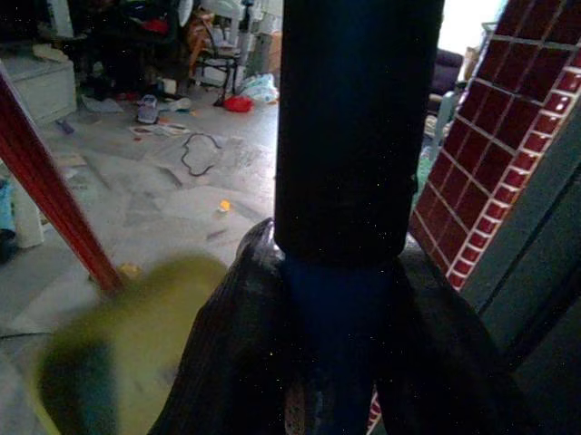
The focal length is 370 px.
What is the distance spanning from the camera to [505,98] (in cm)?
39.4

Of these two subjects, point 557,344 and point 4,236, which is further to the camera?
point 4,236

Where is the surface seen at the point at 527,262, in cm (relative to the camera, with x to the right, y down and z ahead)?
(23.9, 4.9, 36.7)

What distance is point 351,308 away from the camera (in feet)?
0.214

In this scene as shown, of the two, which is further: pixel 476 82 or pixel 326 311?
pixel 476 82

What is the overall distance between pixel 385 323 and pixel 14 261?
1.255m

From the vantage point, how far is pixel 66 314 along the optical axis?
0.934 meters

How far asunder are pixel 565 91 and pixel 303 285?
1.185 ft

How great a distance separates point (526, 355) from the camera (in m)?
0.411

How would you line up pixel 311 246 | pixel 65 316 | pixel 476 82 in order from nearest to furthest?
pixel 311 246 → pixel 476 82 → pixel 65 316

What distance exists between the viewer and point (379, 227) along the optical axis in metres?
0.060

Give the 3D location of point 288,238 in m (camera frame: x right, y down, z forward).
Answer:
(0.000, 0.004, 0.064)

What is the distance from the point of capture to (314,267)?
0.063 meters

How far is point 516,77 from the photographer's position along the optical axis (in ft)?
1.249

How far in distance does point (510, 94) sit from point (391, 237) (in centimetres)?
41.0

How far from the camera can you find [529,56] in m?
0.366

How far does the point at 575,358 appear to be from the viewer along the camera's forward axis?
383 mm

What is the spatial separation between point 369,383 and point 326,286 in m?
0.028

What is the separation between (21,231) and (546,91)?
126.3 cm

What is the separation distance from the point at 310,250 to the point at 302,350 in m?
0.022

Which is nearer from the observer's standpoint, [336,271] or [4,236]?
[336,271]

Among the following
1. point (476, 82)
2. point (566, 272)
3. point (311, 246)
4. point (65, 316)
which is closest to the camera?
point (311, 246)

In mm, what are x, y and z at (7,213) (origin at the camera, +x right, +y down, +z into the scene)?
(-825, -2, 1067)
